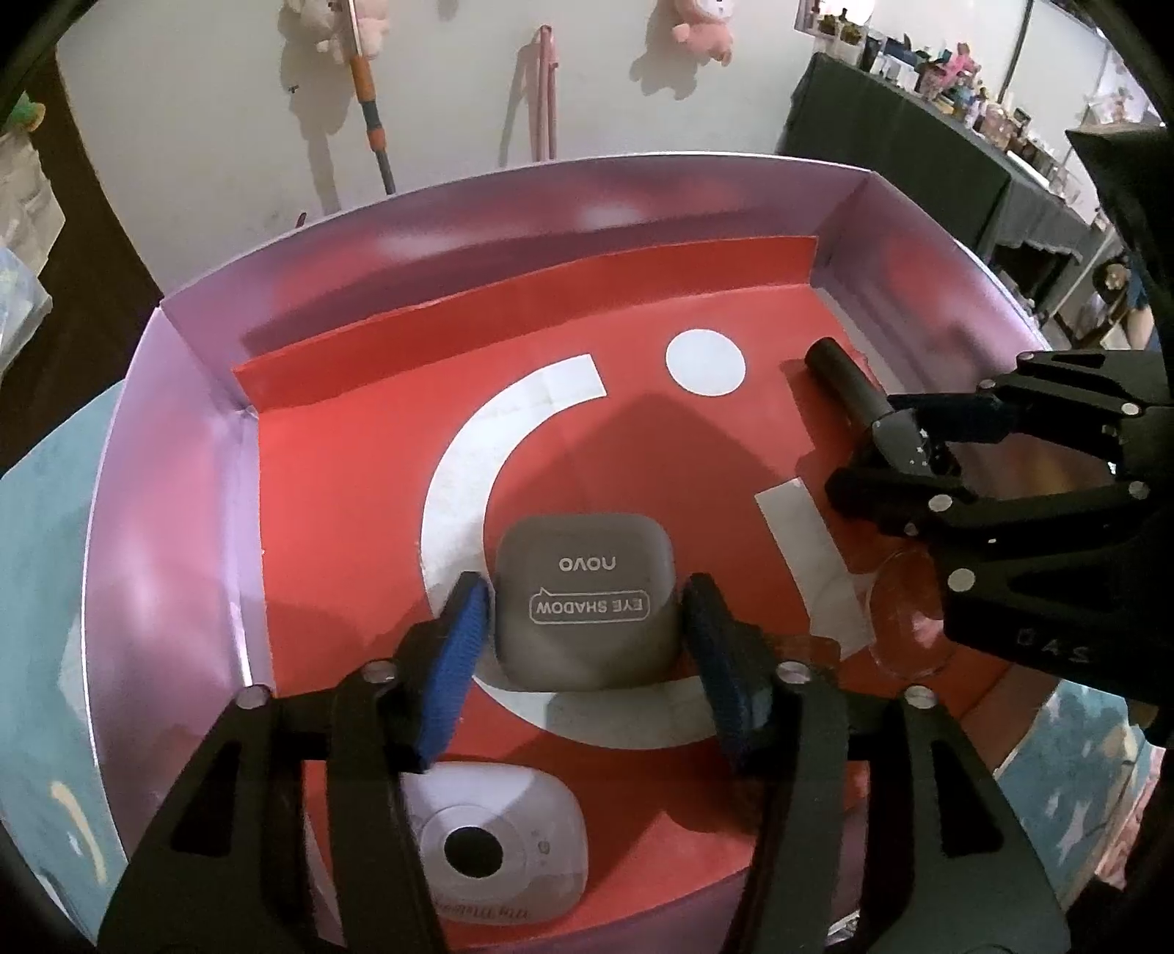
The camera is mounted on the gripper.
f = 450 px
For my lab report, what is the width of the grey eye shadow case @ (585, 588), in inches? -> 1.8in wide.
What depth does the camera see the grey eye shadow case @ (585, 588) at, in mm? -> About 111mm from the camera.
